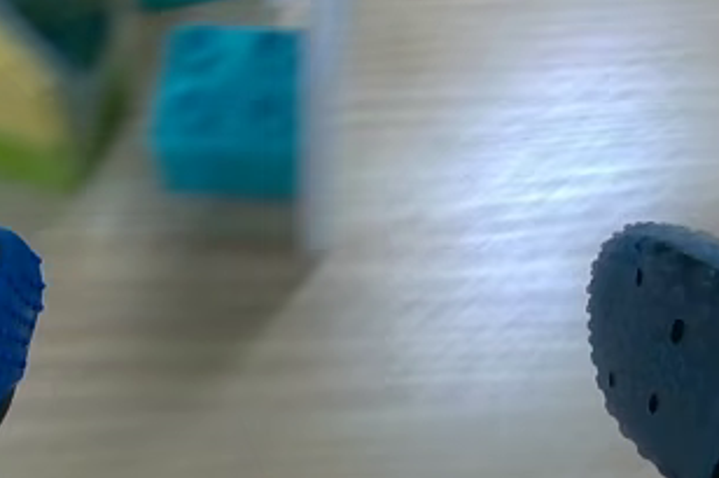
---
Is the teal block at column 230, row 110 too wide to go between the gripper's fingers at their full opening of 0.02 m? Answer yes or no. yes
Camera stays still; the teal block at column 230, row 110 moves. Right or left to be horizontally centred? right
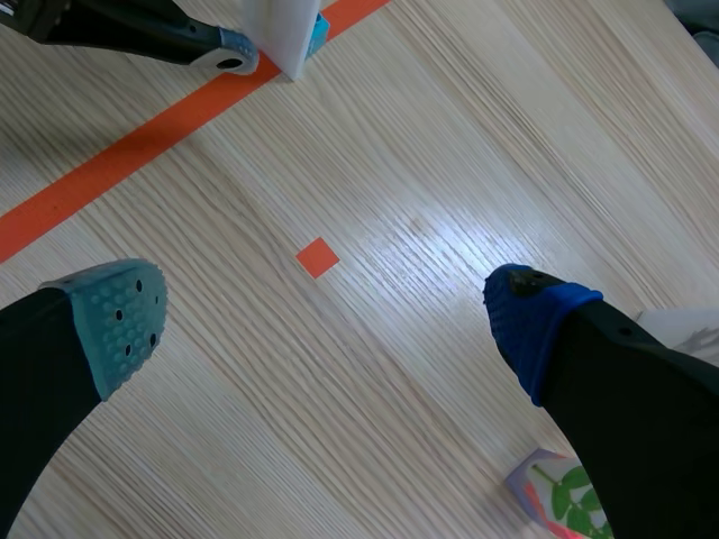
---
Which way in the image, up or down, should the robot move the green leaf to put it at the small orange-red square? up
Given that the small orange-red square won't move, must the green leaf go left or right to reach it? left
